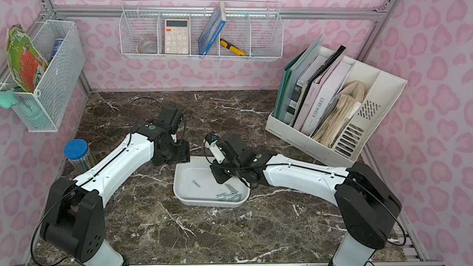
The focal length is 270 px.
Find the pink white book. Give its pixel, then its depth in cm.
(329, 82), 88.9 cm
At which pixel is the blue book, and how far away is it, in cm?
(218, 19), 88.3 cm
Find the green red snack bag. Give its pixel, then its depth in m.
(25, 60), 0.768 m
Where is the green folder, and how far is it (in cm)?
(292, 72), 84.2 cm
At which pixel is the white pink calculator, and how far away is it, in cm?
(176, 31), 97.1 cm
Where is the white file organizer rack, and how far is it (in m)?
(359, 113), 1.054 m
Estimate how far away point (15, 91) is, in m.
0.681
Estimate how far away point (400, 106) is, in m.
0.948
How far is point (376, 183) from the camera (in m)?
0.490
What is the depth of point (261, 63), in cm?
118.3
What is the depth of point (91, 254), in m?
0.470
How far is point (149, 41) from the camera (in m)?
0.969
